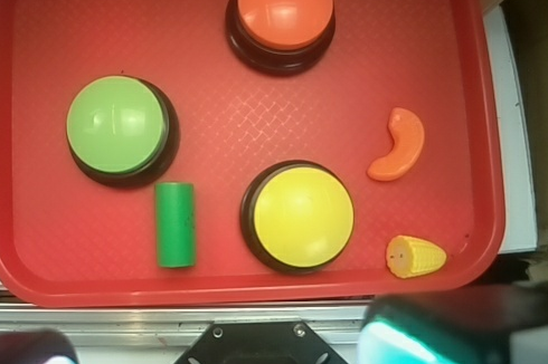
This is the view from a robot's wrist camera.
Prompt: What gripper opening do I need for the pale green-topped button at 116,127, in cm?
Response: About 7.4 centimeters, judging by the image.

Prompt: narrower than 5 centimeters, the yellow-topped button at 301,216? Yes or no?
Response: No.

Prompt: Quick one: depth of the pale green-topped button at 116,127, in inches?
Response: The depth is 10.4 inches.

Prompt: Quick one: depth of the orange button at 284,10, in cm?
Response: 26.3 centimeters, roughly.

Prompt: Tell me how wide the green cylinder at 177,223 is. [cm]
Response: Probably around 2.7 centimeters.

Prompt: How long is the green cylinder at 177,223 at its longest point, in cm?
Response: That's around 6.3 centimeters.

